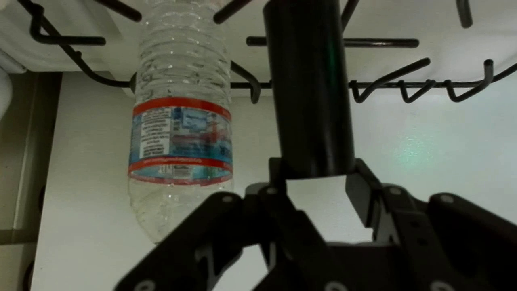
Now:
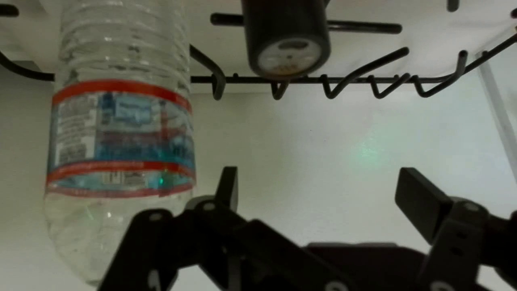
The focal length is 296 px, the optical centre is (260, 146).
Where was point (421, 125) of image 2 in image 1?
[454, 128]
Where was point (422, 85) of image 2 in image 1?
[454, 89]
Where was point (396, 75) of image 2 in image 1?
[427, 80]
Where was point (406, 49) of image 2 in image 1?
[427, 59]
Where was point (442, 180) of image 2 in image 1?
[473, 182]
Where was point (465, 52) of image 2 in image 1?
[491, 61]
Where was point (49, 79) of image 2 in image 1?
[121, 86]
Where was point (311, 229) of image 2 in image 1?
[339, 221]
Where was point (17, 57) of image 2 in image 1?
[98, 69]
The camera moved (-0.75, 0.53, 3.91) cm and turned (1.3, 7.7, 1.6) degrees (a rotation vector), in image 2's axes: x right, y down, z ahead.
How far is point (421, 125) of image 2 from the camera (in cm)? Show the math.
Match in image 1: (454, 128)
Lens distortion: small
Without the rotation = (454, 128) rotated by (-1.3, -7.7, -1.6) degrees = (401, 131)
Disparity in x = 401 − 421 = -20 px
Pixels from centre = 401 − 260 = 141 px
Depth = (focal length × move right − pixels from centre × move ahead) ÷ disparity = (296 × (-0.75) − 141 × 3.91) ÷ (-20) = (-222 − 551.31) ÷ (-20) = -773.31 ÷ (-20) = 38.7 cm
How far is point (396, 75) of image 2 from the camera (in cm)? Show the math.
Match in image 1: (427, 80)
Lens distortion: small
Without the rotation = (427, 80) rotated by (-1.3, -7.7, -1.6) degrees = (376, 87)
Disparity in x = 376 − 396 = -20 px
Pixels from centre = 376 − 260 = 116 px
Depth = (focal length × move right − pixels from centre × move ahead) ÷ disparity = (296 × (-0.75) − 116 × 3.91) ÷ (-20) = (-222 − 453.56) ÷ (-20) = -675.56 ÷ (-20) = 33.8 cm
